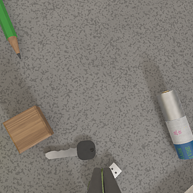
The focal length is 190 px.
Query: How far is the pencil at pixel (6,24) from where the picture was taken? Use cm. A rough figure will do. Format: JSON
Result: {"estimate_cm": 19}
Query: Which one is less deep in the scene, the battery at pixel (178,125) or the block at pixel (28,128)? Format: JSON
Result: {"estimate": "block"}
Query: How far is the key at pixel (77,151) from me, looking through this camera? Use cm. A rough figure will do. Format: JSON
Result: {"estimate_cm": 19}
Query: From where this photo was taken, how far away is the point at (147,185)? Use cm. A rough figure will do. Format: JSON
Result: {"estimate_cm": 20}
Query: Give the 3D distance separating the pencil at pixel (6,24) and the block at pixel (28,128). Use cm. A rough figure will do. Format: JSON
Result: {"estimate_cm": 11}
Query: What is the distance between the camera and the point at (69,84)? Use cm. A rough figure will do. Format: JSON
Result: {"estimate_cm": 20}
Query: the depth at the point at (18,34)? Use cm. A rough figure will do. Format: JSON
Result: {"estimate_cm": 20}
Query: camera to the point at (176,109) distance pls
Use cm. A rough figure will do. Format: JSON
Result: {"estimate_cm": 19}
